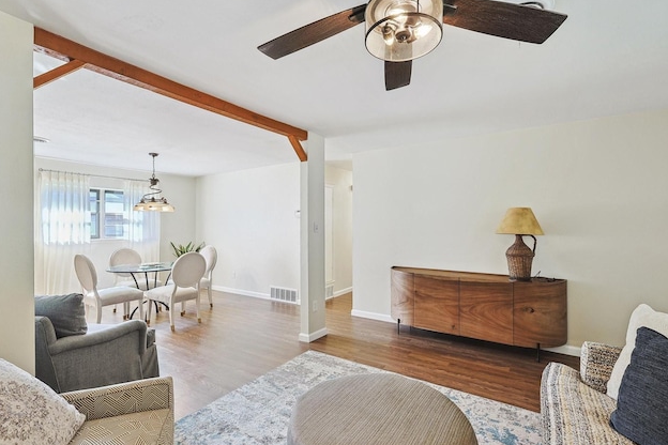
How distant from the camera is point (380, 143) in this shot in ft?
13.8

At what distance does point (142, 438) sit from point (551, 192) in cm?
390

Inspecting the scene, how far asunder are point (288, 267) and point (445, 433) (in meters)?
4.52

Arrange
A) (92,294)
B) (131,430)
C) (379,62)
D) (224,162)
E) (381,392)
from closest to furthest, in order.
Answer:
1. (131,430)
2. (381,392)
3. (379,62)
4. (92,294)
5. (224,162)

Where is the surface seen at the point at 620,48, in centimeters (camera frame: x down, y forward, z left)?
(-102, 191, -168)

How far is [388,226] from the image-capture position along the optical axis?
175 inches

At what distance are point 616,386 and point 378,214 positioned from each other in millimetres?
3171

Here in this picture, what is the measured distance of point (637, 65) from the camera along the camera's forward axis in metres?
2.12

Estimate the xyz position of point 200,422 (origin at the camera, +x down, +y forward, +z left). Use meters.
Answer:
(1.34, 2.16, 0.89)

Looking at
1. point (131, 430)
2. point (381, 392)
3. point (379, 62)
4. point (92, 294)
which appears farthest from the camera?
point (92, 294)

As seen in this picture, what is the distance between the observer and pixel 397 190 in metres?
4.38

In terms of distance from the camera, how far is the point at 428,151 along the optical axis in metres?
4.14

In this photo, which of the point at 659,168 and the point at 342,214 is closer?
the point at 659,168

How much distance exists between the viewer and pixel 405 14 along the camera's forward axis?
3.67 ft

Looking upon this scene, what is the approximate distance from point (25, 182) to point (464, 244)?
388cm

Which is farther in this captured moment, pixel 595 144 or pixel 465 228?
pixel 465 228

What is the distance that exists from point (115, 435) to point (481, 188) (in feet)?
12.5

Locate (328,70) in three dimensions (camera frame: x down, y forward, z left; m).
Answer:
(-1.04, 2.21, 0.04)

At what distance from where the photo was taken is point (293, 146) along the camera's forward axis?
3563mm

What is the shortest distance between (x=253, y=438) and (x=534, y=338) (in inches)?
106

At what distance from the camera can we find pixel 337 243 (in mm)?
6028

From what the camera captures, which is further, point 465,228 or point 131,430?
point 465,228

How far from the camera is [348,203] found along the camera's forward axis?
6.41 metres
